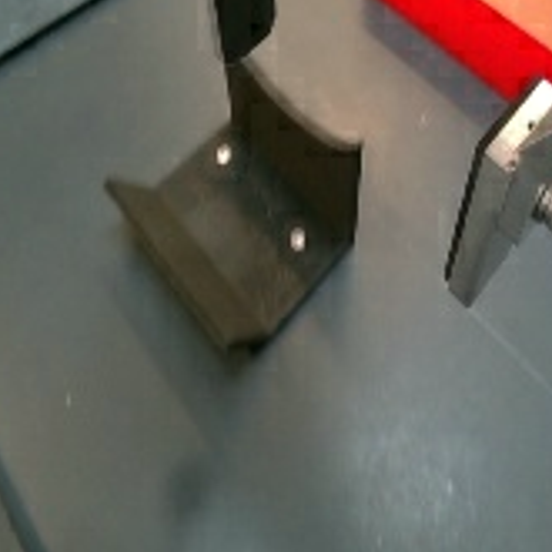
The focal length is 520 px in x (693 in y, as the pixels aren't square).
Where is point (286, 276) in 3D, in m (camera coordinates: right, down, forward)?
(0.007, 0.000, 0.329)

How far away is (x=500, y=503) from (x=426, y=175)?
170mm

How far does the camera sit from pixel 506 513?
0.271 metres

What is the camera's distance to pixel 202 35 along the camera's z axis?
43.5 cm

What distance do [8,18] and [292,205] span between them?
27.0 centimetres

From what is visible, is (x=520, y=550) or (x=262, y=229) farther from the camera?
(x=262, y=229)

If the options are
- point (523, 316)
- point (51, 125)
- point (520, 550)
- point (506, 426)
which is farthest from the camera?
point (51, 125)

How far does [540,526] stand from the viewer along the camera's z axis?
26.7 cm

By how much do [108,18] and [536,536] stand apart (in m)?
0.429

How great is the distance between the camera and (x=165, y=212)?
1.138 ft

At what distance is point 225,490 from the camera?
28.8cm

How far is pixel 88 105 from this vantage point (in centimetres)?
41.1

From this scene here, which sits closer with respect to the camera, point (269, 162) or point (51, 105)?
point (269, 162)

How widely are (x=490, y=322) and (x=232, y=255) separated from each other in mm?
165

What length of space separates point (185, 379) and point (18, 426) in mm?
95

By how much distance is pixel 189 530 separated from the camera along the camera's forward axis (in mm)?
282

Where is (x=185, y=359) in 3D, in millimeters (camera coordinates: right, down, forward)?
(-53, 37, 321)

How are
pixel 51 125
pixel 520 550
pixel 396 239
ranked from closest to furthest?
pixel 520 550 < pixel 396 239 < pixel 51 125

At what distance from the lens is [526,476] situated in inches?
10.92

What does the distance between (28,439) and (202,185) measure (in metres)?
0.155

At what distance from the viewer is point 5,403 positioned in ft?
1.045

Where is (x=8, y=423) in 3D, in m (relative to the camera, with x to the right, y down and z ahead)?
(-0.151, 0.062, 0.313)
